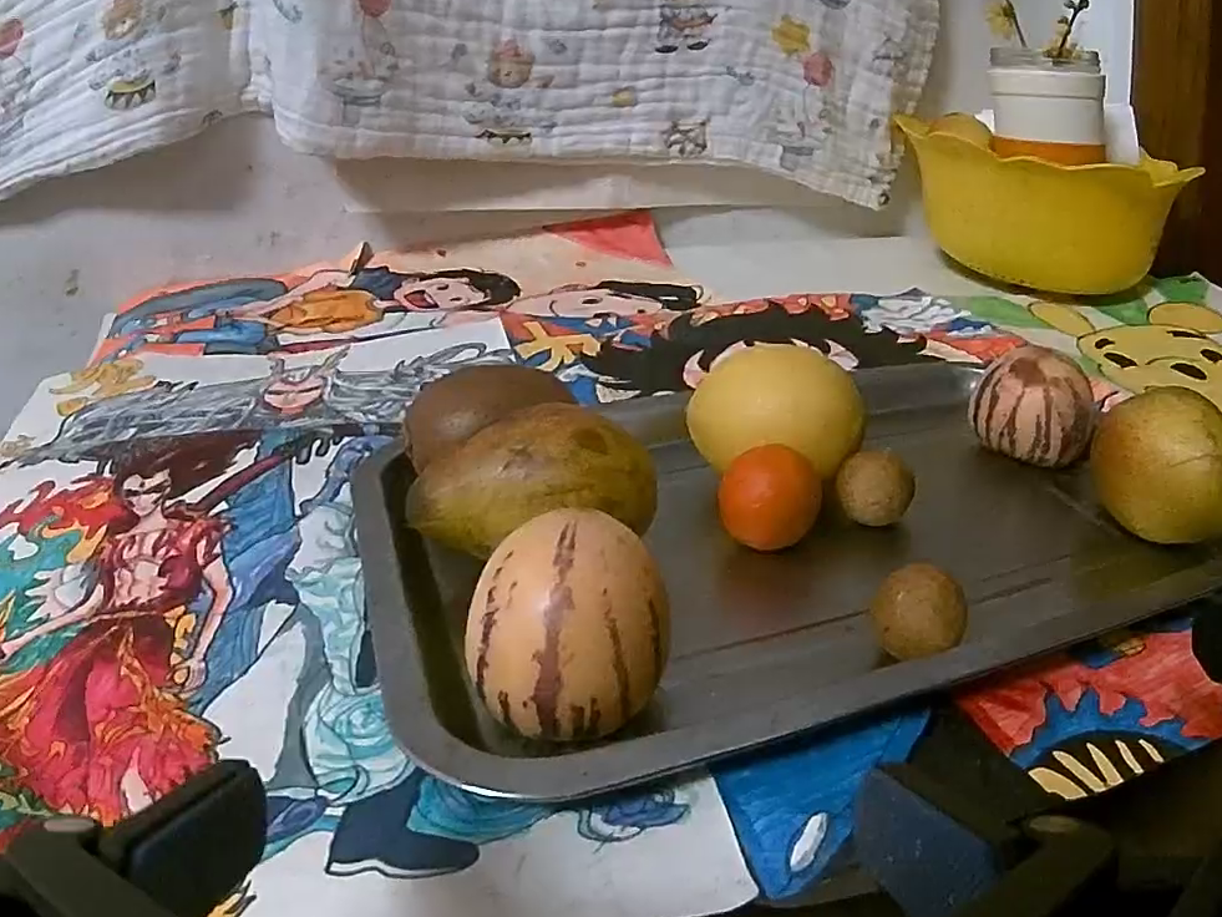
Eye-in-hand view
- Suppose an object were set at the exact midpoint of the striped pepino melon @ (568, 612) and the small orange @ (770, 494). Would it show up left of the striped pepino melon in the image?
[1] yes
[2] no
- 2
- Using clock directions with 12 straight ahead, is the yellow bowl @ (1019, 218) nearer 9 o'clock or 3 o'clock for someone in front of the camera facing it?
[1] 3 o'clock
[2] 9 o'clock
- 2
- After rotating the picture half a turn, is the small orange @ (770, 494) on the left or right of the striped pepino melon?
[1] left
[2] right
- 1
